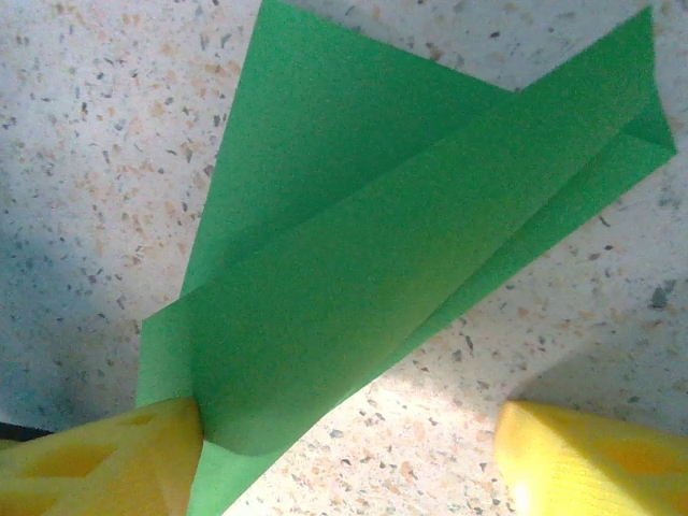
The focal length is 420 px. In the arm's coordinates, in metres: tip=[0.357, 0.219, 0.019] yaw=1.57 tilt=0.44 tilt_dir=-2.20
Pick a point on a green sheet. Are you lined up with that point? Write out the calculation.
Green sheet: at (398, 247)
Going straight down, the gripper lands at: (366, 396)
Offset right in the image ≈ 0.011 m
Offset up in the image ≈ 0.040 m
Image right, in the arm's axes = (cos(yaw), sin(yaw)) = (cos(1.57), sin(1.57)) = (0.001, 1.000)
Image up, in the arm's axes = (-sin(yaw), cos(yaw)) = (-1.000, 0.001)
Move = offset right × image right + offset up × image up = 0.011 × (0.001, 1.000) + 0.040 × (-1.000, 0.001) = (-0.040, 0.011) m
Target = tip + move = (0.357, 0.219) + (-0.040, 0.011) = (0.317, 0.230) m
Distance to move = √((-0.040)² + 0.011²) = 0.041 m
Lined up (within 0.02 m)? 0.041 ≥ 0.02, so no
